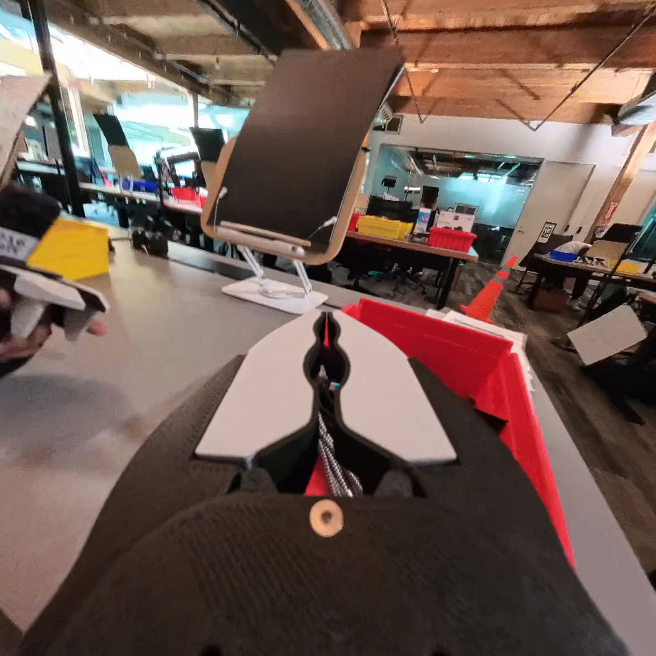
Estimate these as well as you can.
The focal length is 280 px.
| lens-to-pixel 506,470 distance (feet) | 0.2 |
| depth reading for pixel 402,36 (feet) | 14.1 |
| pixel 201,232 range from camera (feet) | 9.0 |
